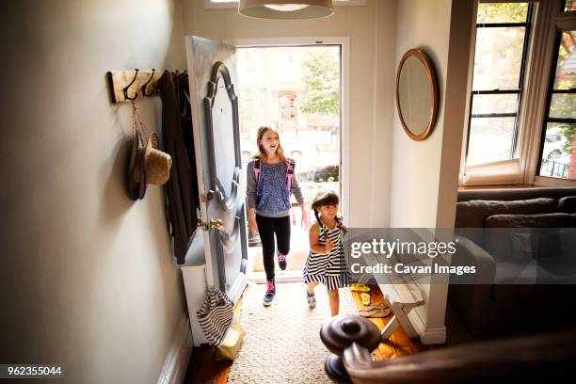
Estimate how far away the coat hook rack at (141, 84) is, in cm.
163.1
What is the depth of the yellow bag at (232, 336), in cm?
242.3
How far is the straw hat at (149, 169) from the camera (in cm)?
163.0
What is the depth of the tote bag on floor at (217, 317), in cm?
232.0
